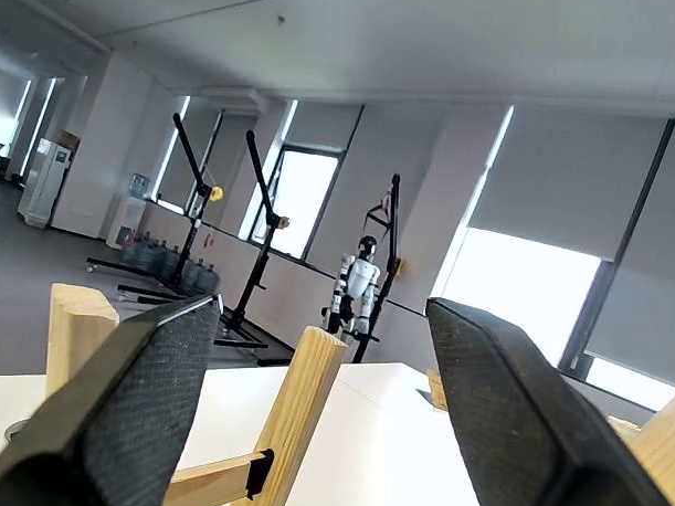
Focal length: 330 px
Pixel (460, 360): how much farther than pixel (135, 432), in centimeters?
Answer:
approx. 2.0cm
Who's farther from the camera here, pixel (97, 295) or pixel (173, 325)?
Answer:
pixel (97, 295)
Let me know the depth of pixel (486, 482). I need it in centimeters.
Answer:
approx. 6.5cm
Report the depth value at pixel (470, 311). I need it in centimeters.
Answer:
approx. 8.1cm
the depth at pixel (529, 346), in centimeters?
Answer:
approx. 6.6cm
